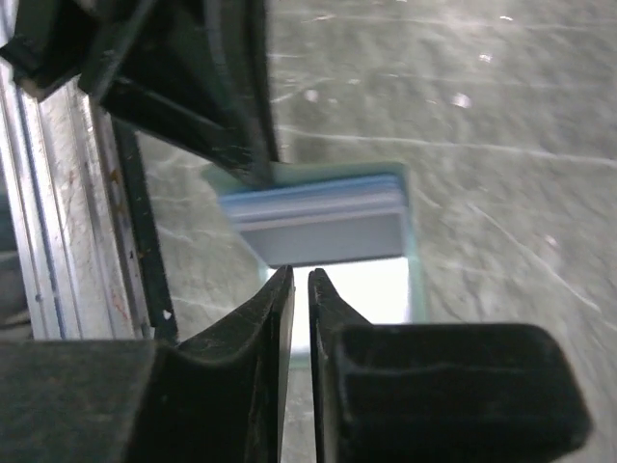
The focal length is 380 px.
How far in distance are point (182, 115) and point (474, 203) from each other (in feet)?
0.56

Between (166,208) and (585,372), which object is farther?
(166,208)

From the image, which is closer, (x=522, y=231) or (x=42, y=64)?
(x=42, y=64)

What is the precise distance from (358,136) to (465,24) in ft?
0.31

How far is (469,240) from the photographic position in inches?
9.00

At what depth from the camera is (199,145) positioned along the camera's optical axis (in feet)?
0.54

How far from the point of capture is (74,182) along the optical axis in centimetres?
29.0

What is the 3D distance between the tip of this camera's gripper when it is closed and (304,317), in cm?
10.9

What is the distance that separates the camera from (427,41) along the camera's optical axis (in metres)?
0.23

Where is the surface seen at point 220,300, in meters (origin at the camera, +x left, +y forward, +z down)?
(0.066, 0.263, 0.050)

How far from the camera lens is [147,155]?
27.7 cm

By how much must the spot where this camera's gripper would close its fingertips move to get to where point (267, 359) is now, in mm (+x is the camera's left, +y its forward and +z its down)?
(8, -61, 14)

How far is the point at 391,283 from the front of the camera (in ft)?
0.78

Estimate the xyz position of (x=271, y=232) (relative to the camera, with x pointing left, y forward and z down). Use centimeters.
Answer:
(2.4, 21.0, 0.2)

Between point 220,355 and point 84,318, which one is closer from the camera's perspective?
point 220,355

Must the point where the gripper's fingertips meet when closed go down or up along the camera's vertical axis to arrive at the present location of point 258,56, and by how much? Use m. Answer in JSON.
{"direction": "up", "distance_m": 0.082}

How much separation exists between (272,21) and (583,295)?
26.0 centimetres

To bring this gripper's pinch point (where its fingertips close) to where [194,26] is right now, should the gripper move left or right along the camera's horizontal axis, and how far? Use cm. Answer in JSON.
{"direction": "left", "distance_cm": 3.8}

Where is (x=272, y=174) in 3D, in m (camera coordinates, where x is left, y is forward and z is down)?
(0.020, 0.179, -0.026)

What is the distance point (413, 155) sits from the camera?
236mm

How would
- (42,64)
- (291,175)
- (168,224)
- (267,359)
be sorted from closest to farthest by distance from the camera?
1. (267,359)
2. (42,64)
3. (291,175)
4. (168,224)

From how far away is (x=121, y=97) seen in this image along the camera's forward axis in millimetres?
145

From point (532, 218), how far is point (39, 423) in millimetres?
244

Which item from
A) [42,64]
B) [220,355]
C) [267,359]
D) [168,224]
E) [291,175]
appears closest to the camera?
[220,355]

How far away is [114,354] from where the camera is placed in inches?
1.31

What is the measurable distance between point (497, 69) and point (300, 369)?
225 millimetres

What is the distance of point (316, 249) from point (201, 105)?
0.350ft
